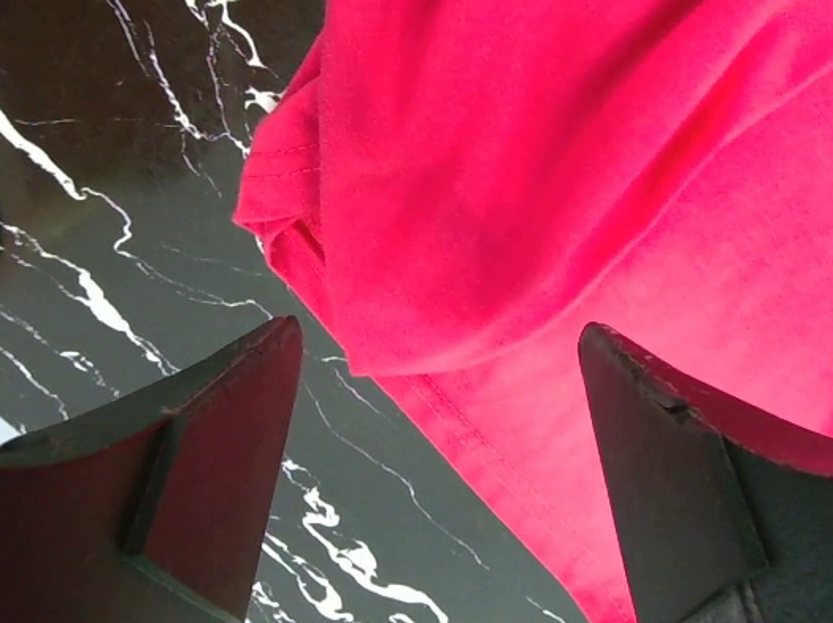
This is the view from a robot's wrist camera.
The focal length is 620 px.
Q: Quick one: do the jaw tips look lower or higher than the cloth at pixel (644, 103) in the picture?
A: lower
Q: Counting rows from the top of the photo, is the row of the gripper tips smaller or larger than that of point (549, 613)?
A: smaller
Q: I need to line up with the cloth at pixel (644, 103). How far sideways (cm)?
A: right: 4.4
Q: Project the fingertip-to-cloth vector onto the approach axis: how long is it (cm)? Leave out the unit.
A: 3.1
